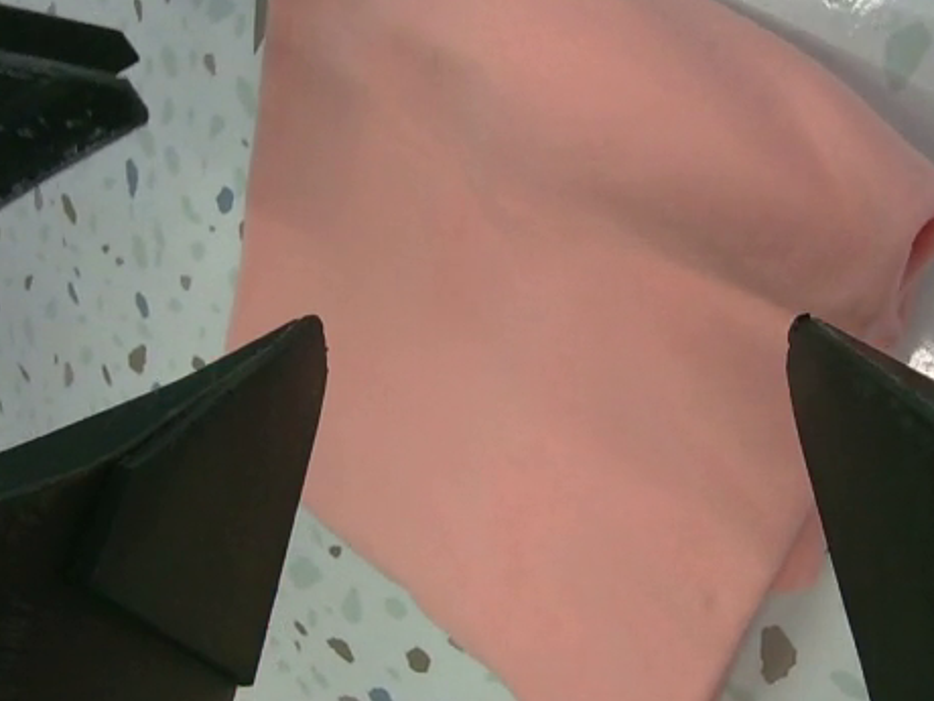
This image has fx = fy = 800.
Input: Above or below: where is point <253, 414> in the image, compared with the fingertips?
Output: below
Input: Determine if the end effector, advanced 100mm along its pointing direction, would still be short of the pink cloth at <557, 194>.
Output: nope
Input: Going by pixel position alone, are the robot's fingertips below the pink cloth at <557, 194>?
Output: yep
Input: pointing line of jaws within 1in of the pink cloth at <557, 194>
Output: nope
